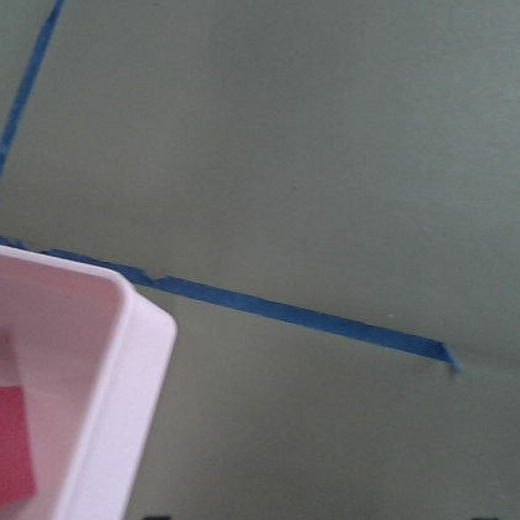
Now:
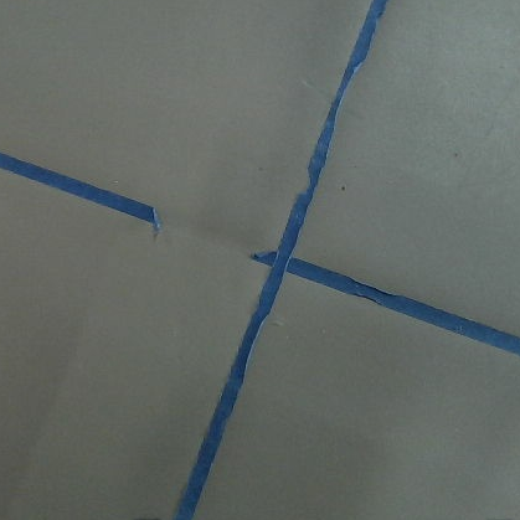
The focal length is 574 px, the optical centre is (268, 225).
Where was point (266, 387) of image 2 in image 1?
out of view
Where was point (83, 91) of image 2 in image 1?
[327, 210]
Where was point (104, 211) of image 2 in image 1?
[382, 352]
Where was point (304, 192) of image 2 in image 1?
out of view
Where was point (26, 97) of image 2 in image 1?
[260, 224]
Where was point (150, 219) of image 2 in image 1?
[442, 356]
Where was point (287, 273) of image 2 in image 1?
out of view
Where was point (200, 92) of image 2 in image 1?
[469, 198]
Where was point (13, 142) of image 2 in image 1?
[254, 278]
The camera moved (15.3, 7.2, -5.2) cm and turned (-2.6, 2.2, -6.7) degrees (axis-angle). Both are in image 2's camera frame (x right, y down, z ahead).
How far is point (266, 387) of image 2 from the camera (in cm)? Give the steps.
In image 1: out of view, so can't triangulate
Depth by eye ≈ 35.0 cm
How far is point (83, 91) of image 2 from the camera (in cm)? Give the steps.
In image 1: (327, 210)
Lens distortion: small
Without the rotation = (327, 210) rotated by (2.6, -2.2, 6.7) degrees = (308, 190)
Shift in x = 308 - 83 = 225 px
Pixels from centre = 308 - 268 = 40 px
Depth = (focal length · move right - pixels from centre · move ahead) / shift = (574 · 15.3 - 40 · (-5.2)) / 225 = (8782.2 - (-208)) / 225 = 8990.2 / 225 = 40.0 cm
